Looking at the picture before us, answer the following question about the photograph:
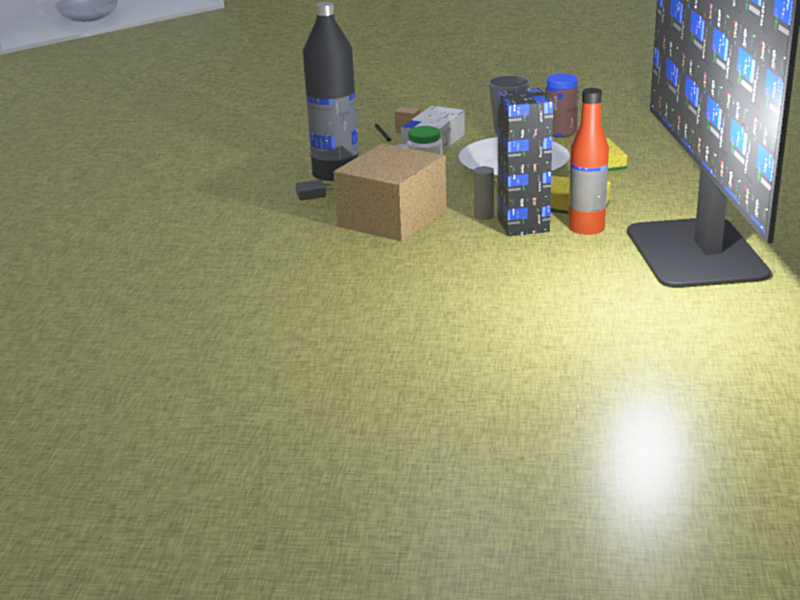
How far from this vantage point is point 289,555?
1.233 meters

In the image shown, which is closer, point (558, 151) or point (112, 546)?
point (112, 546)

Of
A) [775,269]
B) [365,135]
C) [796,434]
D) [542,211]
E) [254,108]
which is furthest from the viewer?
[254,108]

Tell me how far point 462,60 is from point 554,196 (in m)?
0.906

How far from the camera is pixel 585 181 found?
185.9 centimetres

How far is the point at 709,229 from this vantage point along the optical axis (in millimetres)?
1779

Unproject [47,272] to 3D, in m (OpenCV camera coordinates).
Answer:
(-0.554, -0.043, 1.853)

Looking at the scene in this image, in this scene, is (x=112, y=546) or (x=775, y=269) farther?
(x=775, y=269)

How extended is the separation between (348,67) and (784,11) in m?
0.855

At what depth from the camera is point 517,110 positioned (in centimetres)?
180.8

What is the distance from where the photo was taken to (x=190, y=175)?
219.5 centimetres

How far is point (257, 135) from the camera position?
2374mm

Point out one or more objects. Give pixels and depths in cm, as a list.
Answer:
- monitor [723,129]: 165.0 cm
- cylinder [484,193]: 194.5 cm

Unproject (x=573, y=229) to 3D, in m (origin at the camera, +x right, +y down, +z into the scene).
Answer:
(0.281, -0.114, 1.909)

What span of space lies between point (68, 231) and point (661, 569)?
1211mm

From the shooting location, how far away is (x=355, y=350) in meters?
1.603

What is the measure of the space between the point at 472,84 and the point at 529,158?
31.86 inches

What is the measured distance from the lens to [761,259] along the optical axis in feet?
5.832
